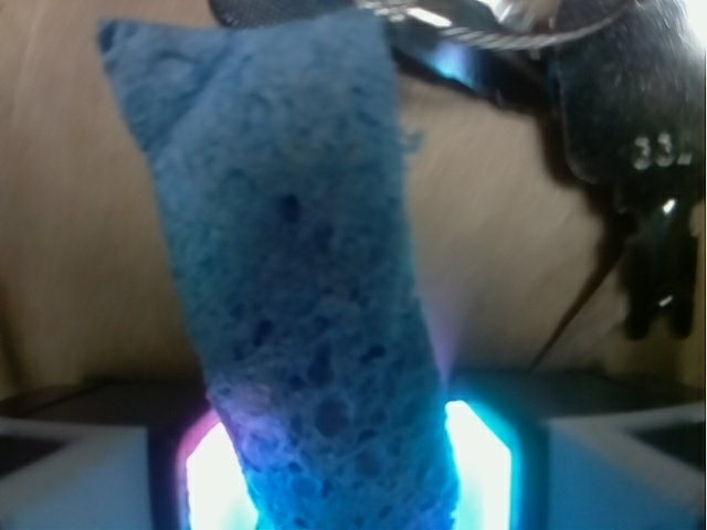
What depth does the camera see the spot at [50, 163] at? 47 mm.
Next, the distance between the spot at [53, 204] and the spot at [45, 155]. 7 mm.
I'd like to know the distance between the spot at [50, 163] and the spot at [63, 216]. 7 mm.
